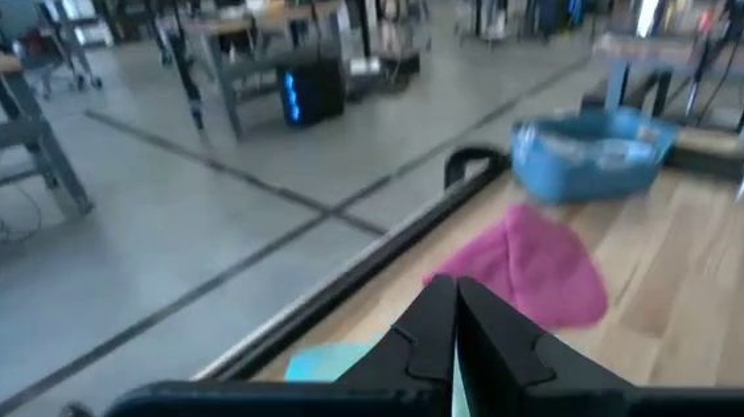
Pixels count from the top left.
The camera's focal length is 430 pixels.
Move the magenta cloth at 526,257, not the camera: which way, horizontally, gets it centred in the image?
left
To get to the teal bin at 588,153, what vertical direction in the photo does the magenta cloth at 526,257 need to move in?
up
Is the teal bin at 588,153 wider than 10 centimetres in width? Answer yes or no.
yes
